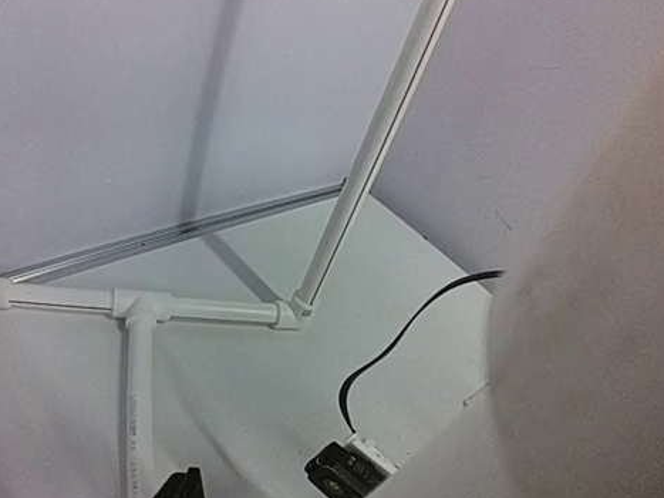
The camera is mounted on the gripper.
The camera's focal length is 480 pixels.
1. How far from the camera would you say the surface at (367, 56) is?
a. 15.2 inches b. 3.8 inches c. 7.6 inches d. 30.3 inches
d
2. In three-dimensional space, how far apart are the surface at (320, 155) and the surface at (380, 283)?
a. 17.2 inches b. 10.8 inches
b
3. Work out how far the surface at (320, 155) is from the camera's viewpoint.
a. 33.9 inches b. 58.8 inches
a
